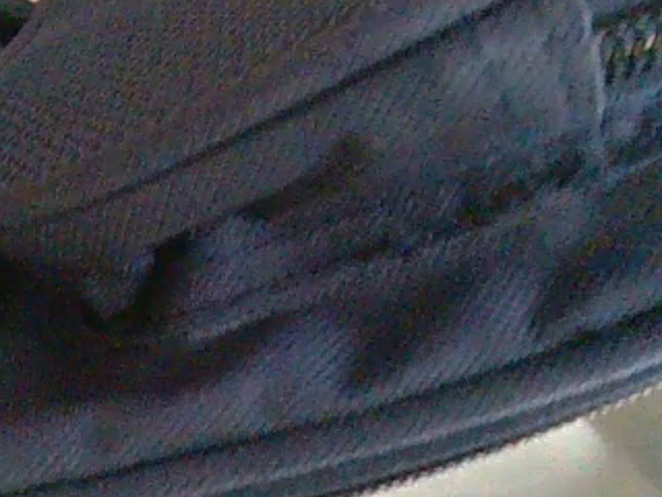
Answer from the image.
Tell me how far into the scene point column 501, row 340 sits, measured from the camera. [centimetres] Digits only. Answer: 9.7
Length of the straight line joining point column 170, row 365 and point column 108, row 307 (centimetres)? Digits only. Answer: 1.1
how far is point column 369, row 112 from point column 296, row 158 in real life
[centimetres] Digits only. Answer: 0.9
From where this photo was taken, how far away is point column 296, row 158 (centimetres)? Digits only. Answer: 9.5
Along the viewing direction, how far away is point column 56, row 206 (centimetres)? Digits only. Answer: 9.2
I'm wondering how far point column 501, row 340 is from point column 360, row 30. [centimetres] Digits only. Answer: 3.8
